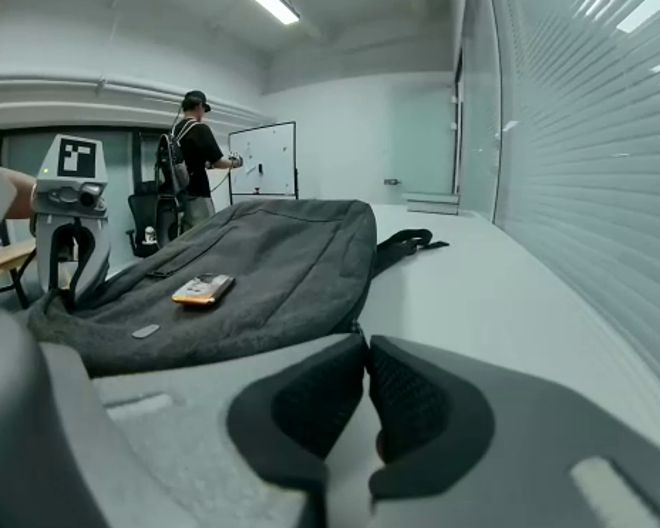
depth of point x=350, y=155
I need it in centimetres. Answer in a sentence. The z-distance from the camera to point x=350, y=155 is 289.3 centimetres.
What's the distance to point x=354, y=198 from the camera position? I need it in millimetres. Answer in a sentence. In camera coordinates, point x=354, y=198 has a depth of 3096 millimetres.
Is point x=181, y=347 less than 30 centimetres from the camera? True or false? true
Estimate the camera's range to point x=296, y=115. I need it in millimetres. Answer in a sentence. Looking through the camera, point x=296, y=115 is about 3069 millimetres away.
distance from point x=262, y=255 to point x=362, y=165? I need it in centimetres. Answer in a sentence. The distance separating point x=262, y=255 and point x=362, y=165 is roughly 298.6 centimetres.
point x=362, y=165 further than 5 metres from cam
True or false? false
